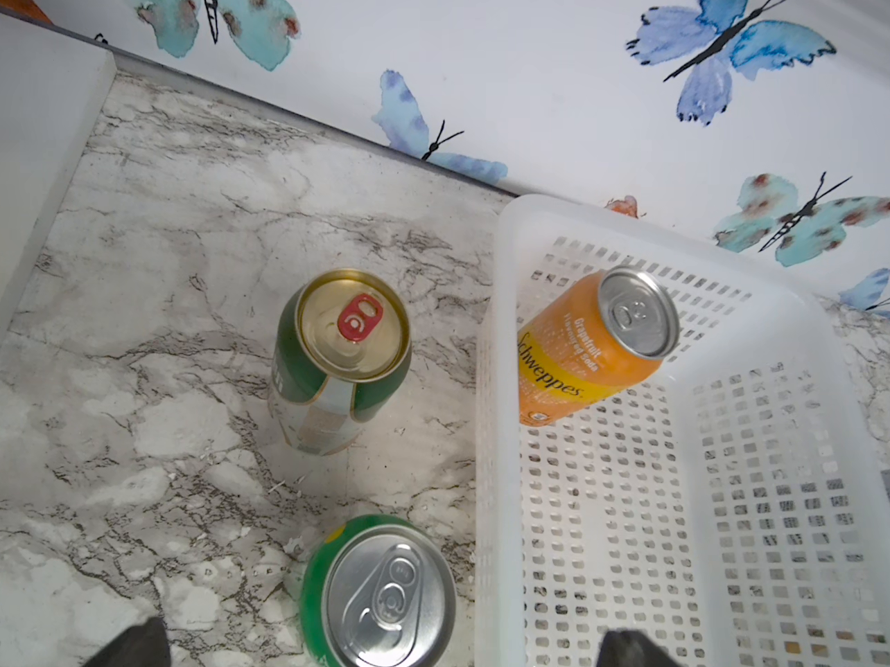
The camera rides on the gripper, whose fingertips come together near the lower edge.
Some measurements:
Question: gripper pushed 300 millimetres where it points... still short of the orange can at 599,339? Reply YES or NO.
Answer: NO

Question: Left/right offset of the white basket at 691,512 with respect to the end effector in mm? Number only. Use signs: + is right.
Answer: 242

Question: How far is the green can at 377,601 from where the fingertips are in mm? Number only.
Answer: 83

